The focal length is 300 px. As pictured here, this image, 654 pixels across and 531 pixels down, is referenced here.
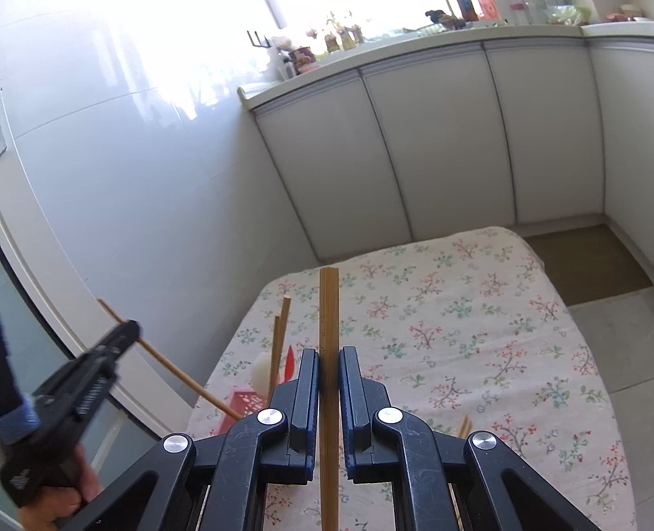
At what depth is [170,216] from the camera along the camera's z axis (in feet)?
1.97

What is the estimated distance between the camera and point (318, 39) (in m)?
1.16

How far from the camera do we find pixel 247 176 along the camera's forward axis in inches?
34.72

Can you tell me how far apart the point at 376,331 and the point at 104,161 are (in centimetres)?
59.9

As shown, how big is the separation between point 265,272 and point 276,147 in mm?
445

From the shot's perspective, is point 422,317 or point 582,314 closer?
point 422,317

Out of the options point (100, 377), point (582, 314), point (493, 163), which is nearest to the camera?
point (100, 377)

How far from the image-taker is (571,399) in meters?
0.25

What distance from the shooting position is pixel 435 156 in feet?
2.89

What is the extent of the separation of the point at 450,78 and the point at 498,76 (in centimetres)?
15.7

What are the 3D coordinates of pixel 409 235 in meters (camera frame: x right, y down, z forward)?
(0.295, -0.146, 1.078)

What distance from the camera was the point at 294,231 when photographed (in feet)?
3.64

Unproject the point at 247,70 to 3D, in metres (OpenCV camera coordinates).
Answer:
(-0.304, -0.767, 0.920)

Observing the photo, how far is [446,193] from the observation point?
947 mm

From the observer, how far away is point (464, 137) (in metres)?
0.82

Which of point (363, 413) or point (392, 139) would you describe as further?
point (392, 139)

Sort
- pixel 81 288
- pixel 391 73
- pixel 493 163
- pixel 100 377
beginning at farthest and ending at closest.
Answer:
1. pixel 493 163
2. pixel 391 73
3. pixel 81 288
4. pixel 100 377

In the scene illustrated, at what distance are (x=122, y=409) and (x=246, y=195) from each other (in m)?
0.69

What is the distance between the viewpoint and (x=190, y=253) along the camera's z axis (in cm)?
64.7

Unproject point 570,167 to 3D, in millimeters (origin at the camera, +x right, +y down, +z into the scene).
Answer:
(829, -371, 749)

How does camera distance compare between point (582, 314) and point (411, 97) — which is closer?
point (582, 314)

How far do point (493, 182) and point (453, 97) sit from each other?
31.6 cm

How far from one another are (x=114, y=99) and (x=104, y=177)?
0.623ft
